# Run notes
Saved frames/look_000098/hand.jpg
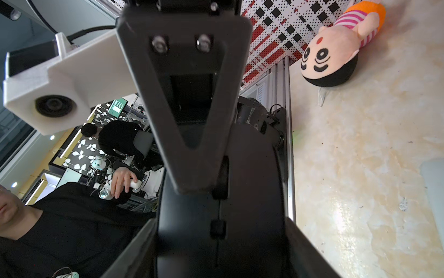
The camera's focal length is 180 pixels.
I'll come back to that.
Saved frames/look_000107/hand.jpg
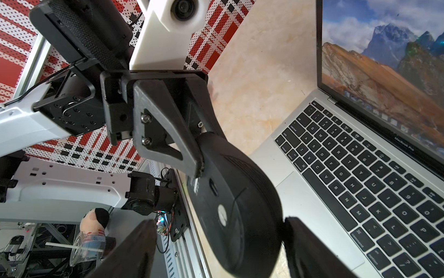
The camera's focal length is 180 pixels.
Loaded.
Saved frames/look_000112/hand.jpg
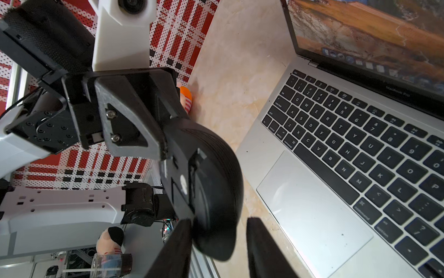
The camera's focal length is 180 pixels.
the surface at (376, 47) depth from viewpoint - 185 mm
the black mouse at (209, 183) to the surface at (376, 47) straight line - 217 mm
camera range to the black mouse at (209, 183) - 88 mm
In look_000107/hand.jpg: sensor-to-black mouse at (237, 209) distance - 93 mm
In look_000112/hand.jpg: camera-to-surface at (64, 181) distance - 658 mm
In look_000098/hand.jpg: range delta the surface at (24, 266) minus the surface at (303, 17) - 237 mm
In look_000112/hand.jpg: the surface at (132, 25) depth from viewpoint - 135 mm
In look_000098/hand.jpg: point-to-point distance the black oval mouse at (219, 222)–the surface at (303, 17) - 609 mm
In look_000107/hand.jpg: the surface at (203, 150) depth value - 122 mm
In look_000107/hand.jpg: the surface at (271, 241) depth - 90 mm
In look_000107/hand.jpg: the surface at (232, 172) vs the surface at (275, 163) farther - the surface at (275, 163)
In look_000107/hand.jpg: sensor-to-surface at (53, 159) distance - 641 mm
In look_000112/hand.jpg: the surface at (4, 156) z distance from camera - 235 mm
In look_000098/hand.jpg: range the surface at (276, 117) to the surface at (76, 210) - 1110 mm
